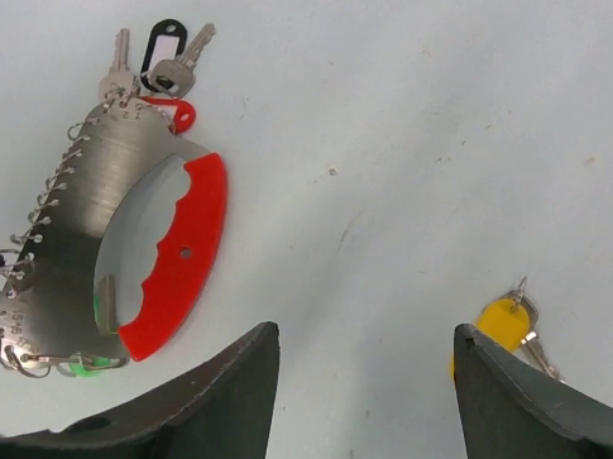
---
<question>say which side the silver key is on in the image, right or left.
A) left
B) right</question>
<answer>A</answer>
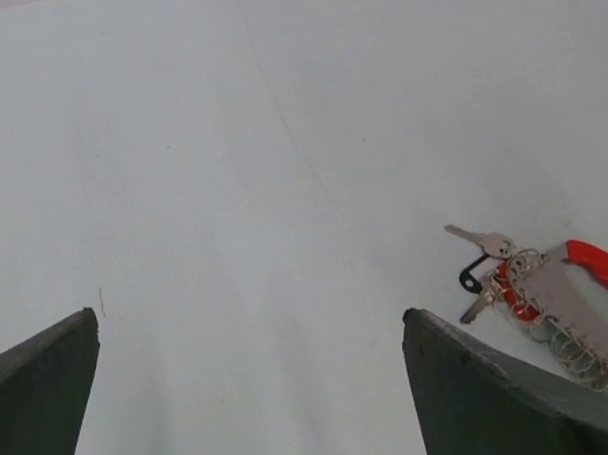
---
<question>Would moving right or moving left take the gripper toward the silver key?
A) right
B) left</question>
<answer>A</answer>
